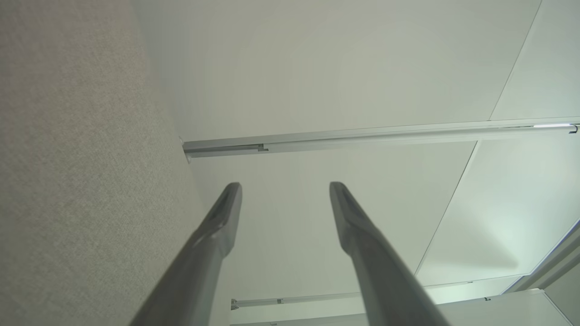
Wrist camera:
The estimated depth of point (447, 294) from the camera is 1.11 m.
The estimated depth of point (157, 42) from the camera is 0.53 m.
The estimated depth of point (111, 115) from the camera is 0.21 m.
The estimated depth of point (452, 75) from the camera is 0.61 m.
The estimated depth of point (321, 292) from the camera is 1.20 m.
The estimated depth of point (332, 136) from the camera is 0.72 m.
The estimated depth of point (224, 180) from the camera is 0.78 m.
